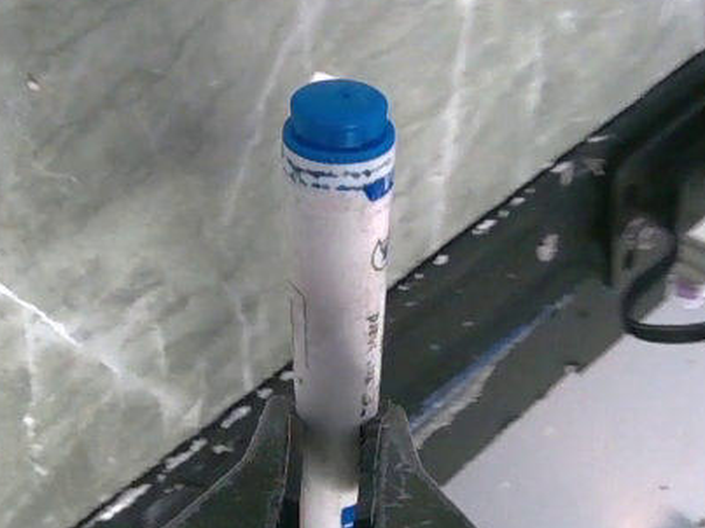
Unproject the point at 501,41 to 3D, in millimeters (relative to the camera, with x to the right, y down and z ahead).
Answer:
(43, -64, 223)

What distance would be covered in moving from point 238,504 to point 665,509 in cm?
56.0

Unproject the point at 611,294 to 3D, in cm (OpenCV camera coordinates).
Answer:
(11.4, 1.4, 32.8)

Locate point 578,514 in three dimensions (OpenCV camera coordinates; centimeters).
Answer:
(13.7, 15.3, 44.3)

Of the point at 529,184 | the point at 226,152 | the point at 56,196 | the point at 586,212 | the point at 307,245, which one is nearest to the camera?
the point at 307,245

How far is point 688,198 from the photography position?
0.322m

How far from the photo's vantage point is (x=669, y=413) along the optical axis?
45.9 cm

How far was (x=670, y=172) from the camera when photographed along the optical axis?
0.986 ft

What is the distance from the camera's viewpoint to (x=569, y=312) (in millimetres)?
314

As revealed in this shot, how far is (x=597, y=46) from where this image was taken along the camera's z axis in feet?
0.827

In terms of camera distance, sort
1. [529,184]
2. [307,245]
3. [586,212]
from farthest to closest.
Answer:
[586,212] > [529,184] > [307,245]

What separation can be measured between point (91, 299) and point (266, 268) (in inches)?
1.89

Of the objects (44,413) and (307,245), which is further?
(44,413)

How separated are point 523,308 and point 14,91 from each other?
0.203 meters

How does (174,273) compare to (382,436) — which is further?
(174,273)

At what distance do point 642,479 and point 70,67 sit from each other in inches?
18.08

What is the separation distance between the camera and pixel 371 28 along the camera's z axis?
0.194m

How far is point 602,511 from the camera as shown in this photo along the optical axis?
0.470 metres

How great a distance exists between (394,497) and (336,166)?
4.2 centimetres

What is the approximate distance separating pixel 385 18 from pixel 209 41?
49mm

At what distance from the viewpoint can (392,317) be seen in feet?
0.812

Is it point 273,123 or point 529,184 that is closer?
point 273,123

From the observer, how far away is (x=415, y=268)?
0.814 feet
